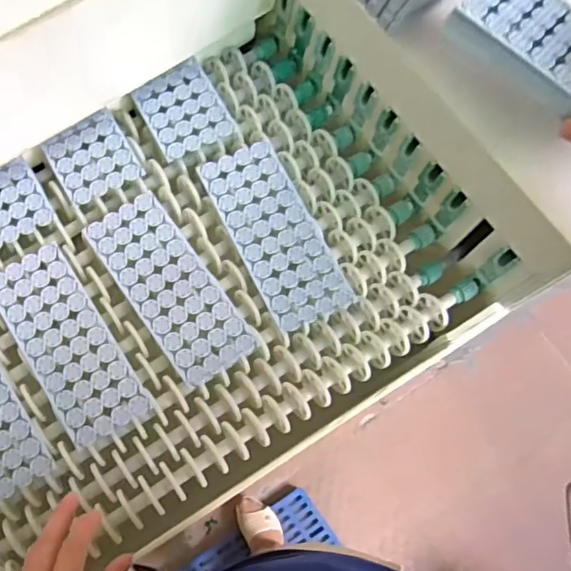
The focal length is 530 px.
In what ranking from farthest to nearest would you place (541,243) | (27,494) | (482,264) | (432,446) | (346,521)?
(432,446), (346,521), (482,264), (541,243), (27,494)

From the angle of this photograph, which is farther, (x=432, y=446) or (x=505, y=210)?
(x=432, y=446)

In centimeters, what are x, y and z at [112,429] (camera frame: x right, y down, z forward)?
(-16.1, 13.3, 45.5)

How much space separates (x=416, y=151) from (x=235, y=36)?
0.249 metres

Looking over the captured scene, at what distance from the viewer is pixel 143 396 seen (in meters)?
0.474

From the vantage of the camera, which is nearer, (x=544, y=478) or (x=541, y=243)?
(x=541, y=243)

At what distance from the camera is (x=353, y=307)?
0.581 m

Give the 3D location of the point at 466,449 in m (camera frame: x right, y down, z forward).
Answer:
(0.489, 0.469, 1.539)

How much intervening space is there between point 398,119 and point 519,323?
1.211 meters

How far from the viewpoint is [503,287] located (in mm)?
587

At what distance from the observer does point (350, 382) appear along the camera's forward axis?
53.5cm

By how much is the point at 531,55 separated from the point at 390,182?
185mm

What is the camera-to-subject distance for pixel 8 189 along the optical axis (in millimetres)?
536

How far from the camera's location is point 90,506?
43.5 cm

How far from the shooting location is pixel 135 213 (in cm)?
55.0

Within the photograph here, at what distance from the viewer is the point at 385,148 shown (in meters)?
0.638

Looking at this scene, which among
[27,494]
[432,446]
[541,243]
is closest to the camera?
[27,494]

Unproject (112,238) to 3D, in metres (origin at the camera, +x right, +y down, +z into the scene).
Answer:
(-0.177, -0.046, 0.533)

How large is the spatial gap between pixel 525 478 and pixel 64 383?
1450 mm

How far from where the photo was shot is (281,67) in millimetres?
695

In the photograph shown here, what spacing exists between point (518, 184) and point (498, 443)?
4.032 feet

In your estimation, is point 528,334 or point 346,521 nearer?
point 346,521

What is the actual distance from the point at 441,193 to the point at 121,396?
372 millimetres
